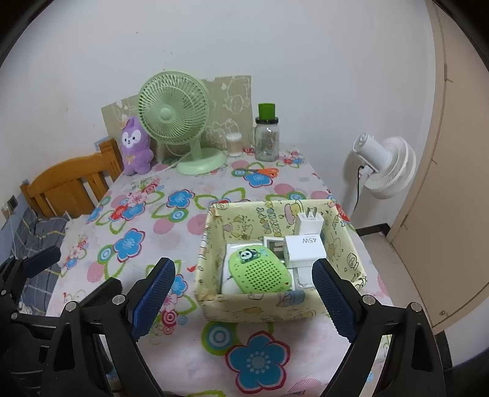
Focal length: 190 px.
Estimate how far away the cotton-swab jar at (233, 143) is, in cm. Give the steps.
Real span ≈ 8.3 cm
Endpoints: (233, 132), (235, 156)
Span in the image = √((235 - 233)² + (156 - 132)²) = 24 px
Depth = focal length × real span / span in the image = 190 × 8.3 / 24 = 65.7 cm
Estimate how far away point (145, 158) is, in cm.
58.4
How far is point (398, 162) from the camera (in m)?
0.51
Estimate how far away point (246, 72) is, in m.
0.52
